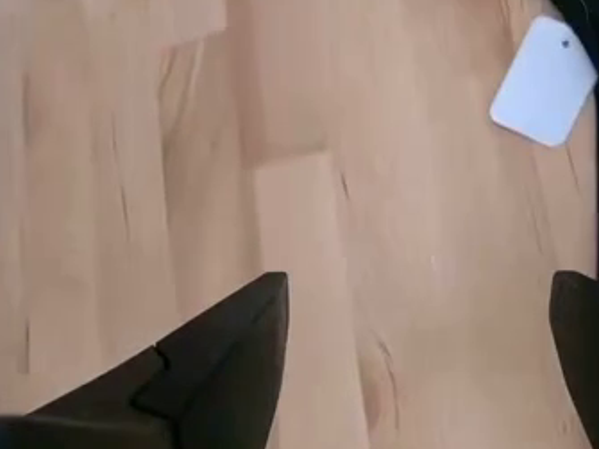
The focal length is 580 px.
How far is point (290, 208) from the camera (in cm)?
28.3
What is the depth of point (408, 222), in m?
0.265
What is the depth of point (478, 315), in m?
0.250
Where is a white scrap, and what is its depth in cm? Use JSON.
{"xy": [544, 81], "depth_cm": 25.5}
